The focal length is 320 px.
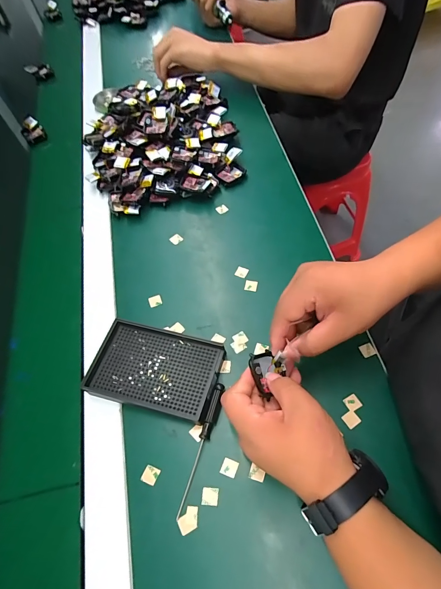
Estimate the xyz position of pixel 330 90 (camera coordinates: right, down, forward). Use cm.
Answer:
(20.1, -35.9, 60.2)

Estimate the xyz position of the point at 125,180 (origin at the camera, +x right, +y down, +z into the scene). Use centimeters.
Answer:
(-14.2, -16.9, 52.5)

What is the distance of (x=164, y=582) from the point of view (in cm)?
26.0

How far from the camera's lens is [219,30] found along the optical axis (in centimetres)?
85.1

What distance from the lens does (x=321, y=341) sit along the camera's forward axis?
280mm

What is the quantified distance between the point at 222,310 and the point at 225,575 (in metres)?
0.28

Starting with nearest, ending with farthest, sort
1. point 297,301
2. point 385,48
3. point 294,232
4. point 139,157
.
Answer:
point 297,301 < point 294,232 < point 139,157 < point 385,48

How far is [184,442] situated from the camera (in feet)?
1.06

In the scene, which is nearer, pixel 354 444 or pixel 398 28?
pixel 354 444

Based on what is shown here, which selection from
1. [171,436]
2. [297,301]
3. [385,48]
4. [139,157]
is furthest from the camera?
[385,48]

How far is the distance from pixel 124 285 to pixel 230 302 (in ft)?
0.49

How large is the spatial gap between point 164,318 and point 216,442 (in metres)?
0.17

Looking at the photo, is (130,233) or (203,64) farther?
(203,64)

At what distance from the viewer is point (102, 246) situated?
1.607 ft

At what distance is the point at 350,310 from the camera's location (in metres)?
0.27

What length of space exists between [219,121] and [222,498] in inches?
22.79

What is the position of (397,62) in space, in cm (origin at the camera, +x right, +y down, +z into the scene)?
(36.1, -46.3, 67.6)

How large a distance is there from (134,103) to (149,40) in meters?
0.39

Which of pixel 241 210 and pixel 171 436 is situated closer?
pixel 171 436

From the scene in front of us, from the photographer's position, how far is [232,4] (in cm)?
83.0

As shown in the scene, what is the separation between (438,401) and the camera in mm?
235

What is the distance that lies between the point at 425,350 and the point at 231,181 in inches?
14.89

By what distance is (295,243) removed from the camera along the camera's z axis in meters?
0.45
